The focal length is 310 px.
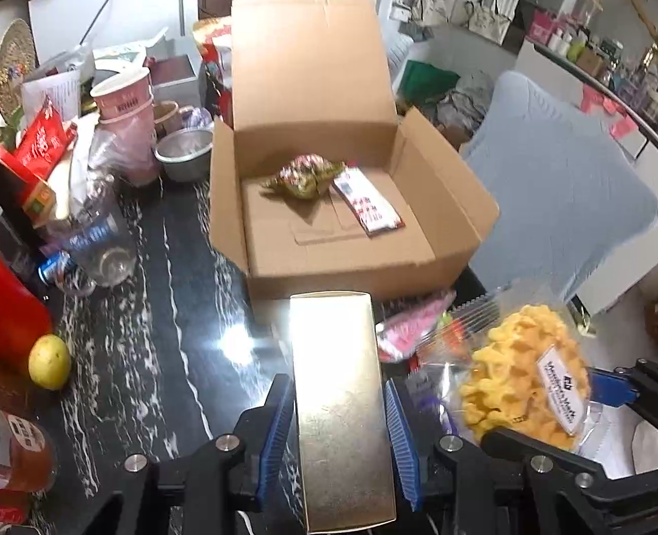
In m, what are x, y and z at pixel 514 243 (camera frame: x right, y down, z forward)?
(0.386, -0.061, 0.570)

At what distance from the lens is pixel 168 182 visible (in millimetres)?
422

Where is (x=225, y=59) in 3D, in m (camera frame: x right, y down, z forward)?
(-0.146, -0.299, 0.354)

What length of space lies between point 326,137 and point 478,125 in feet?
5.494

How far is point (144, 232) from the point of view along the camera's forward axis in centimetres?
36.2

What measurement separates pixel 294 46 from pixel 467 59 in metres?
1.962

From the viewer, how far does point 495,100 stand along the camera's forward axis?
54.0cm

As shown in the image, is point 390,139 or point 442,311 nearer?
point 442,311

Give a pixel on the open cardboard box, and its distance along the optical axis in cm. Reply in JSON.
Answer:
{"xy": [454, 188], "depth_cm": 32.7}

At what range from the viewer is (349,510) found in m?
0.088

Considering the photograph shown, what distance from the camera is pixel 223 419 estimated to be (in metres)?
0.246

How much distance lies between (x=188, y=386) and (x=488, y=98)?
2.056 metres

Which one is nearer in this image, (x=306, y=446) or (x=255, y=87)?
(x=306, y=446)

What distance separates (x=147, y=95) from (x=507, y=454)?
501 mm

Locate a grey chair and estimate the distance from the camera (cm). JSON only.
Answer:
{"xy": [556, 183], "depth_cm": 49.0}

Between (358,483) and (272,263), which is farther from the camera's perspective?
(272,263)

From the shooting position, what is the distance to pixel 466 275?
380 millimetres

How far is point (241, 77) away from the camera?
13.75 inches

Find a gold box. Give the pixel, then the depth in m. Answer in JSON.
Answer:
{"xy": [340, 386], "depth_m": 0.113}

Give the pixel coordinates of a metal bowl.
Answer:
[185,152]

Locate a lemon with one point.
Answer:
(49, 362)

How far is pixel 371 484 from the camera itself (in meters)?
0.093
